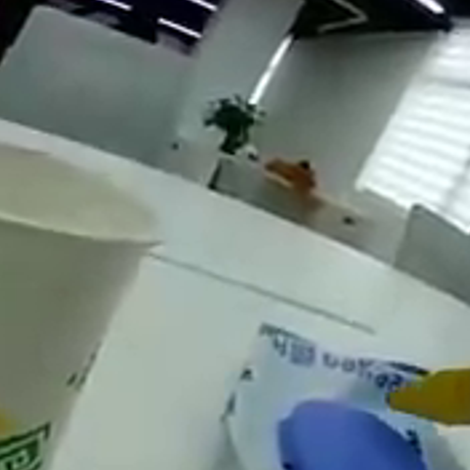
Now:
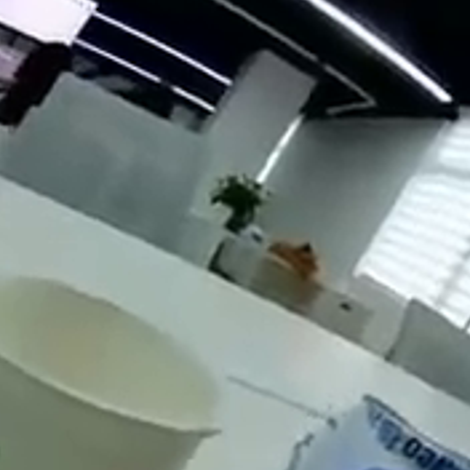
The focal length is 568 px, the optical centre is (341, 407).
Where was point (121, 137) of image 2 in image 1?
[102, 63]
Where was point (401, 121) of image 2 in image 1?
[394, 35]
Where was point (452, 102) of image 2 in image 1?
[445, 13]
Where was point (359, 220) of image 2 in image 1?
[356, 134]
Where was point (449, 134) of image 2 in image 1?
[444, 45]
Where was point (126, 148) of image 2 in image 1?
[108, 73]
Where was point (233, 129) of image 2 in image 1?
[221, 52]
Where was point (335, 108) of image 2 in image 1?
[325, 26]
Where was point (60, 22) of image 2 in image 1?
out of view
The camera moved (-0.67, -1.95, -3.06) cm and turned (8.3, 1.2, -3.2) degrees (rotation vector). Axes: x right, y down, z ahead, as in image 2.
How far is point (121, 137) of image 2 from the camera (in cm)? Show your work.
Same point in image 1: (102, 63)
Lens distortion: too large to triangulate
Estimated depth ≈ 113.8 cm
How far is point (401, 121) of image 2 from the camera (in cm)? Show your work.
Same point in image 1: (394, 35)
Lens distortion: too large to triangulate
Estimated depth ≈ 502.9 cm
